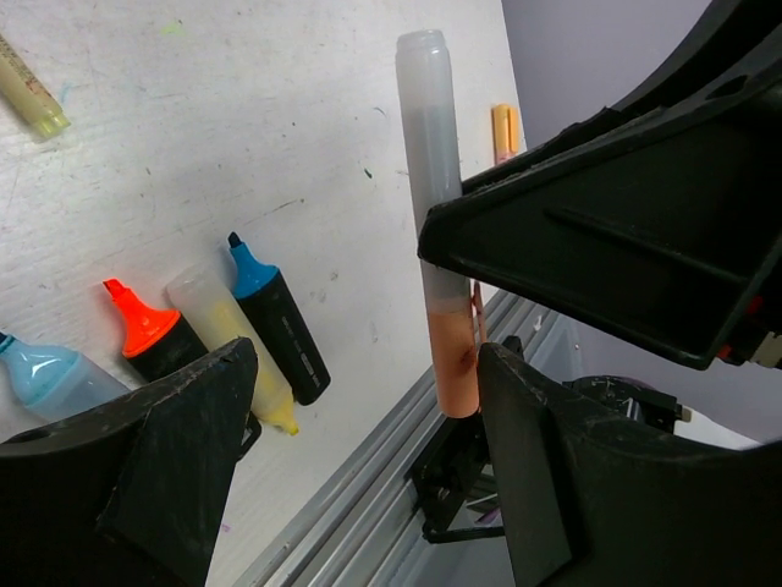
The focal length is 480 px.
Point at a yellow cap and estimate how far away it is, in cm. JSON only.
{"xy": [50, 125], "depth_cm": 16.5}
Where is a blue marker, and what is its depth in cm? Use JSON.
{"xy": [262, 292], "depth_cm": 22.6}
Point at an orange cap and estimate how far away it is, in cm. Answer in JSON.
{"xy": [148, 324], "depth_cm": 18.7}
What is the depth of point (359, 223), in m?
0.303
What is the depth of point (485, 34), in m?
0.436
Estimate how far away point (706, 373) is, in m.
0.596
